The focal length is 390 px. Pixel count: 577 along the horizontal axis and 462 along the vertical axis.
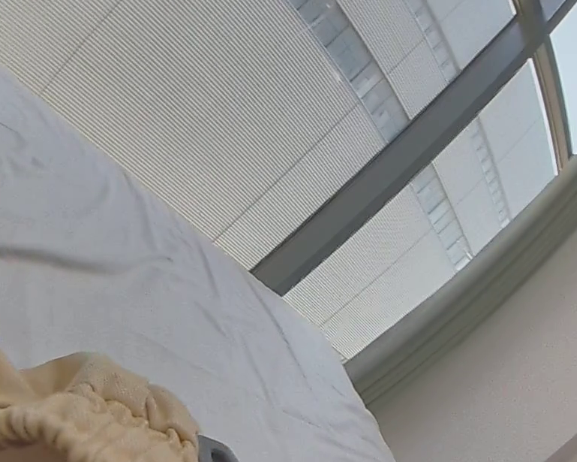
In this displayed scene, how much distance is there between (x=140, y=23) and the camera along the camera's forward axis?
98.5cm

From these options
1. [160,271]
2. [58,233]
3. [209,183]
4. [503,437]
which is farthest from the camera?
[503,437]

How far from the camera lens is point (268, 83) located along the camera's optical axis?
125.7cm

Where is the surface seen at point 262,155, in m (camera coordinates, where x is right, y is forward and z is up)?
(-0.087, 1.374, 0.265)

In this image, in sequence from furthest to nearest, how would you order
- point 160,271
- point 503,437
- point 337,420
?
point 503,437
point 337,420
point 160,271

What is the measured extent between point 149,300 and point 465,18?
5.294 feet

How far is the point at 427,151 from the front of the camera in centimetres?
148.8

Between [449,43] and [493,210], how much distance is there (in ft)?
2.735

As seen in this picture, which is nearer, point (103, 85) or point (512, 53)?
point (103, 85)

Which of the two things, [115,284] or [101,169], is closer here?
[115,284]

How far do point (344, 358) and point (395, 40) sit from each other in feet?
4.776

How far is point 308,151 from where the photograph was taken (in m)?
1.447

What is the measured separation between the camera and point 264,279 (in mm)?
1551

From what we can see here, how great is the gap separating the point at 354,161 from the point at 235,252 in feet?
1.940

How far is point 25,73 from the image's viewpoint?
2.894ft

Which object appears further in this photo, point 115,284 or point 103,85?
point 103,85

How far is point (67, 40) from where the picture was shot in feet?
2.970

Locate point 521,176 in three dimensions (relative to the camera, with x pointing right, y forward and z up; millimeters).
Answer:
(1192, 1915, 272)

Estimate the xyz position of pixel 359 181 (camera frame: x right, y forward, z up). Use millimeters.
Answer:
(283, 1564, 193)

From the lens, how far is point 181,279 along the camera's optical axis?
2.499 feet

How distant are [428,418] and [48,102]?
216.6 centimetres

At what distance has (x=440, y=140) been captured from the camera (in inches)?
58.63

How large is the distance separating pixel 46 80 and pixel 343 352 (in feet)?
5.718
